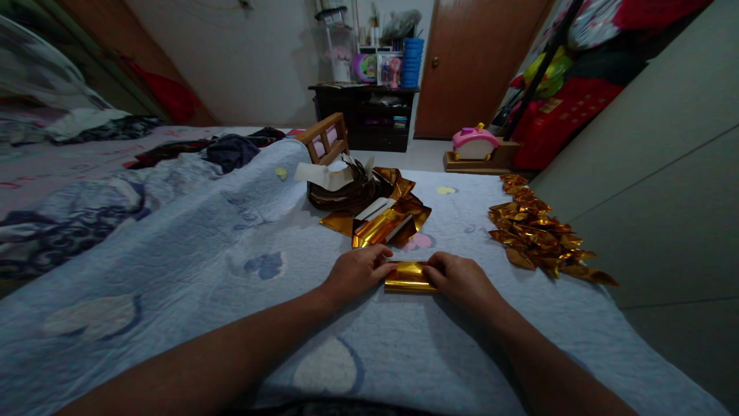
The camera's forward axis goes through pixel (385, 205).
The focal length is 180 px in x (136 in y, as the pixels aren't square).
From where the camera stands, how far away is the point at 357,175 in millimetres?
406

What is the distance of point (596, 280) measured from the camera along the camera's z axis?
30.5 cm

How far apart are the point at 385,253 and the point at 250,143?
0.592 m

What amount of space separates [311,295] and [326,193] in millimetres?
264

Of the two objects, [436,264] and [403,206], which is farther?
[403,206]

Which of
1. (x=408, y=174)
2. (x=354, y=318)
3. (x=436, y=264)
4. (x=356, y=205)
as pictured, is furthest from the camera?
(x=408, y=174)

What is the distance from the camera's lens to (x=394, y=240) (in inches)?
14.40

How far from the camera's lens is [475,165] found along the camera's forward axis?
1.113 m

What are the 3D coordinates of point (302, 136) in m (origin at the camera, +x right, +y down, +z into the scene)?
(-0.296, -0.326, 0.643)

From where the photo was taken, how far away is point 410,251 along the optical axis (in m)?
0.351

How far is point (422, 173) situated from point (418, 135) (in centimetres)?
205.9

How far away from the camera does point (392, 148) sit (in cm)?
190.6

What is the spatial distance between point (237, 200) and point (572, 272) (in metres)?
0.691

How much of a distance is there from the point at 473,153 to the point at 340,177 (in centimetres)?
90.9

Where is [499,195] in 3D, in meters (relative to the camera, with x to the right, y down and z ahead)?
(0.325, -0.035, 0.507)

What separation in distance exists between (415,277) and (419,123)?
2412 mm

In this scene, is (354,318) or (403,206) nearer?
(354,318)

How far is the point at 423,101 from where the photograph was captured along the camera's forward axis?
1.955 metres

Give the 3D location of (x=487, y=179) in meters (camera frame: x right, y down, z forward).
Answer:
(0.325, -0.109, 0.567)

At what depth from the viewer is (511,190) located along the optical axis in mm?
508

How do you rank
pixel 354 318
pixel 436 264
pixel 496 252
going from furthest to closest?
1. pixel 496 252
2. pixel 436 264
3. pixel 354 318

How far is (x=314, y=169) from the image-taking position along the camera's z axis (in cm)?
41.4
